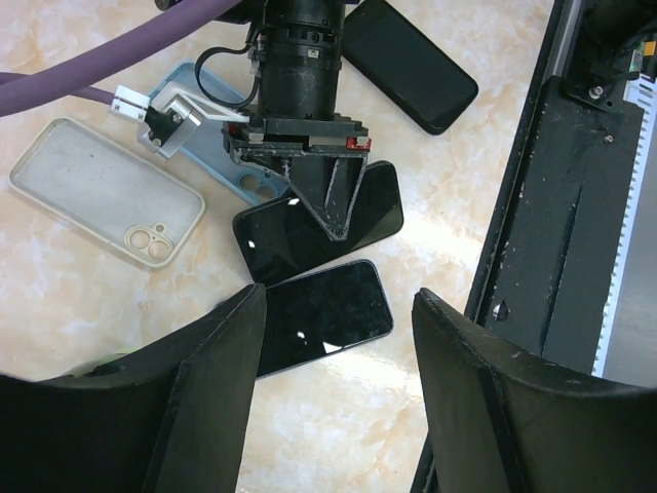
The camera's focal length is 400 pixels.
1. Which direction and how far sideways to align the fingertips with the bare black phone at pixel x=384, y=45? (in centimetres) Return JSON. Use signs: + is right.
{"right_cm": 4.7}
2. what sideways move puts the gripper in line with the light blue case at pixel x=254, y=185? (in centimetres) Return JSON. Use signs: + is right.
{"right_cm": -7.5}
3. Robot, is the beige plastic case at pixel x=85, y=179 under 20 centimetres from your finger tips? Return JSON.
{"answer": false}
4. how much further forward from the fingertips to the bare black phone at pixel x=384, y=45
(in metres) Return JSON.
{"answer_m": 0.334}
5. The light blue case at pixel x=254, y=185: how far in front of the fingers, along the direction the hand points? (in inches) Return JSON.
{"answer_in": 7.7}
